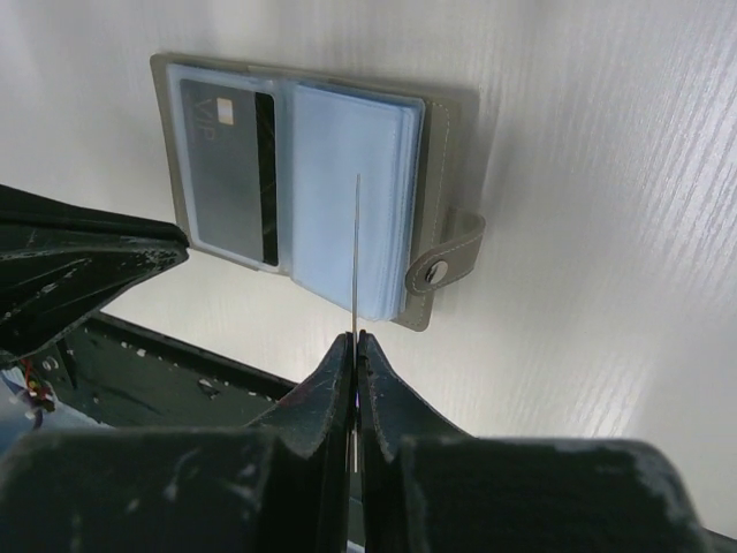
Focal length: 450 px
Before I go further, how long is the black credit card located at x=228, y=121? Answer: Somewhere around 8.5 cm.
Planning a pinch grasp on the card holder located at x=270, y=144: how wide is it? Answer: That'd be about 9.9 cm.
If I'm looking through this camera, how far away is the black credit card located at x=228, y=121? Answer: 20.9 cm from the camera.
